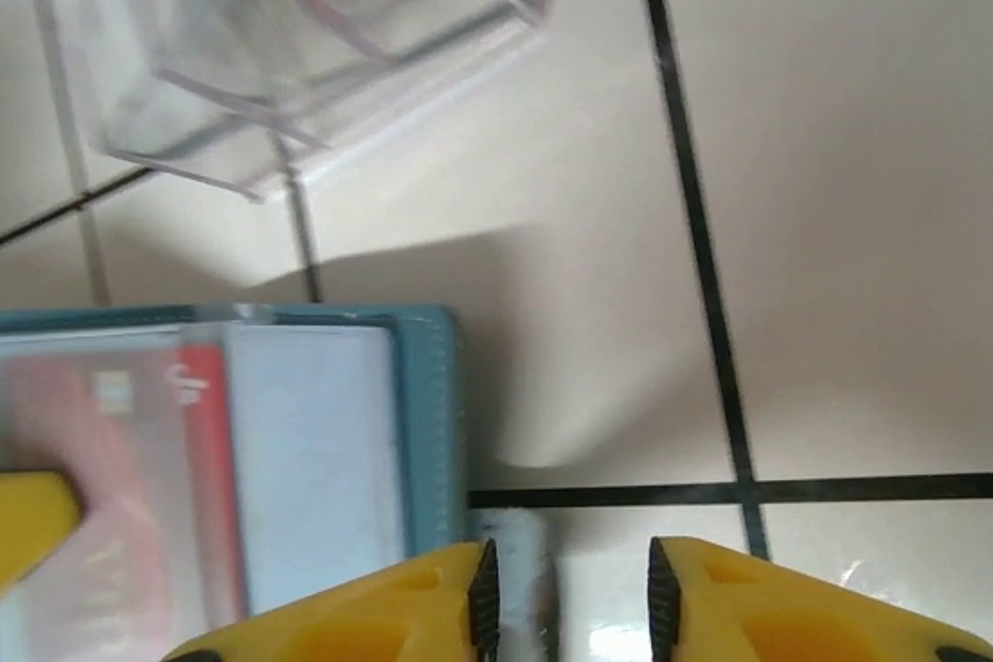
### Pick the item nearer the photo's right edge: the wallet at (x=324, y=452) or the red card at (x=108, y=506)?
the wallet

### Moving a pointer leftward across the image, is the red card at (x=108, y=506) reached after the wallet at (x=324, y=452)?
yes

